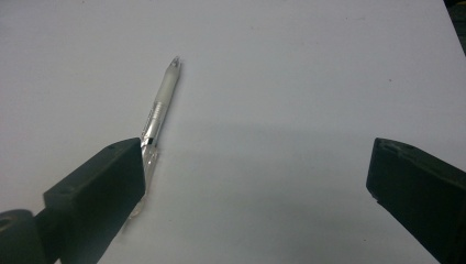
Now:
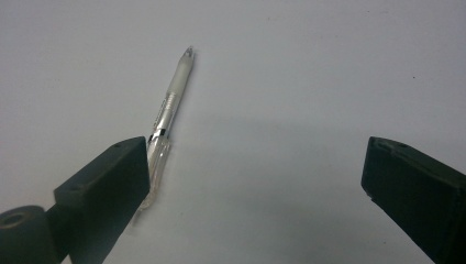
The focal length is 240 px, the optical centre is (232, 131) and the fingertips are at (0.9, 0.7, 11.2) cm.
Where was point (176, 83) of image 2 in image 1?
[163, 93]
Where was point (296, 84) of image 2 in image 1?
[283, 89]
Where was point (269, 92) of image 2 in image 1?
[257, 98]
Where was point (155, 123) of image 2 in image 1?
[143, 132]
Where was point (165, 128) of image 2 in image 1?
[153, 137]
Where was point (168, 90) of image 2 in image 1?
[155, 100]
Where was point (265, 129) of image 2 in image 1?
[254, 134]
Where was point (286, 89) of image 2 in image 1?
[274, 95]
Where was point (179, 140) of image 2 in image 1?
[167, 148]
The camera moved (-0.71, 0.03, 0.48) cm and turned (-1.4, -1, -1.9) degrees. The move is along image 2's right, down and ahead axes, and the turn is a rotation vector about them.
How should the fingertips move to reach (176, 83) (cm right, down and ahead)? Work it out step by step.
Match in image 1: (163, 93)
Lens distortion: small
Corrected for the turn = (163, 93) rotated by (1.4, 1, 1.9) degrees = (169, 85)
Disparity in x = 169 − 176 = -7 px, too small to triangulate
Depth ≈ 19.1 cm
Right of the camera = (x − centre x) × depth / focal length = (176 − 232) × 19.1 / 240 = -4.5 cm
Down from the camera = (y − centre y) × depth / focal length = (83 − 131) × 19.1 / 240 = -3.8 cm
Offset = (right, down, depth) − fingertips = (-4.5, -3.8, 19.1) − (0.9, 0.7, 11.2) = (-5.4, -4.5, 7.9) cm
Would the fingertips close on that exact spot? no
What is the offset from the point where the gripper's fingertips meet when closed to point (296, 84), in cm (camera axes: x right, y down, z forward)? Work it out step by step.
Match in image 1: (283, 89)
Lens distortion: small
Corrected for the turn = (283, 89) rotated by (1.4, 1, 1.9) degrees = (289, 85)
Disparity in x = 289 − 296 = -7 px, too small to triangulate
Depth ≈ 18.4 cm
Right of the camera = (x − centre x) × depth / focal length = (296 − 232) × 18.4 / 240 = 4.9 cm
Down from the camera = (y − centre y) × depth / focal length = (84 − 131) × 18.4 / 240 = -3.6 cm
Offset = (right, down, depth) − fingertips = (4.9, -3.6, 18.4) − (0.9, 0.7, 11.2) = (4.0, -4.3, 7.2) cm
Would the fingertips close on that exact spot? no
